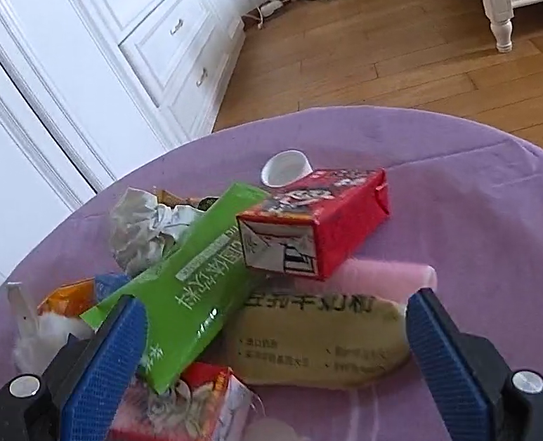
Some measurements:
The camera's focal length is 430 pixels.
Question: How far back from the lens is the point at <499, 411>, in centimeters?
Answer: About 6.9 centimetres

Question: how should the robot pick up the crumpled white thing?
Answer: pinch it gently

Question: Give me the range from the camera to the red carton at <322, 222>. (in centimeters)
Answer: About 19.9 centimetres

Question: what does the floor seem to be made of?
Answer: it looks like it's made of wooden planks.

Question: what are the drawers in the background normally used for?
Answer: they're for storing things like clothes or household items.

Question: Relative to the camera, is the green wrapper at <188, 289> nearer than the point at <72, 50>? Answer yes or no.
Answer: Yes

